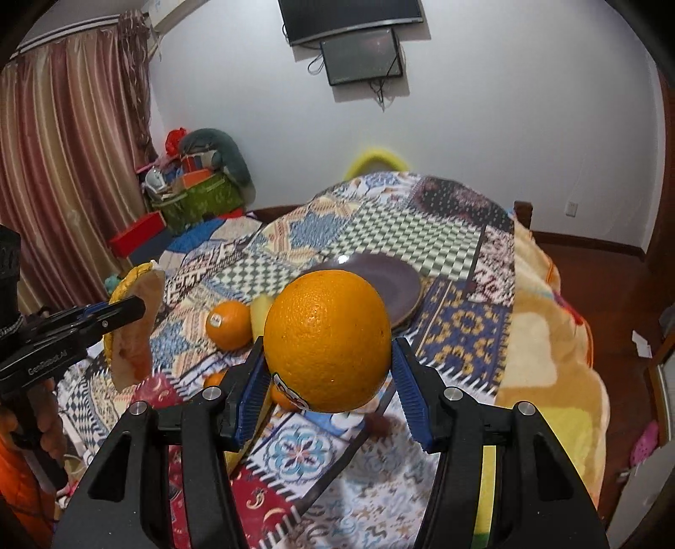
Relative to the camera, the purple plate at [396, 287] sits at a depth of 1.1 feet.
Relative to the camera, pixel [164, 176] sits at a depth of 5.0 feet.
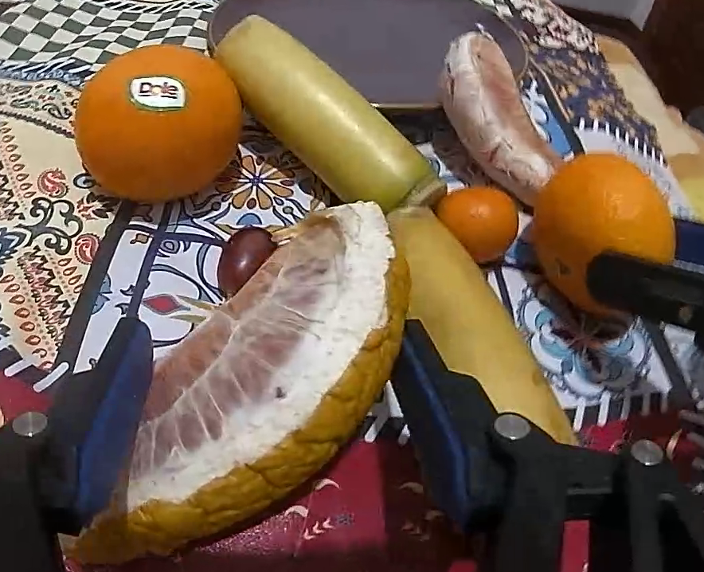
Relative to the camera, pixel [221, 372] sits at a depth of 0.3 feet.
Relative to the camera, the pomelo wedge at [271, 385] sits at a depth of 0.3 feet.
